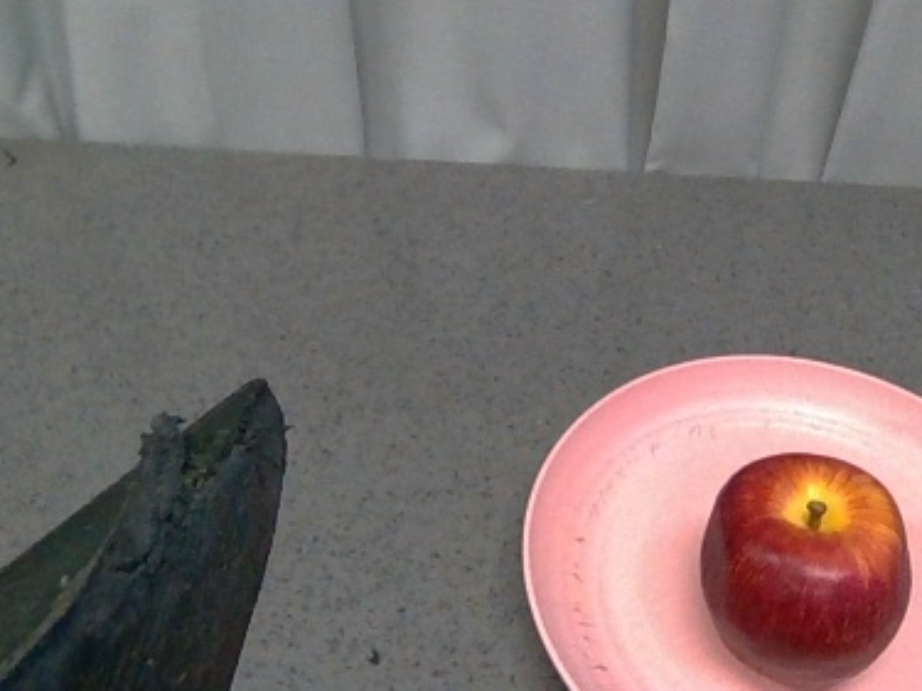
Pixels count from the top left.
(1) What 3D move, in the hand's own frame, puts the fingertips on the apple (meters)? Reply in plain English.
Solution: Head 0.064 m right, 0.197 m down and 0.164 m forward.
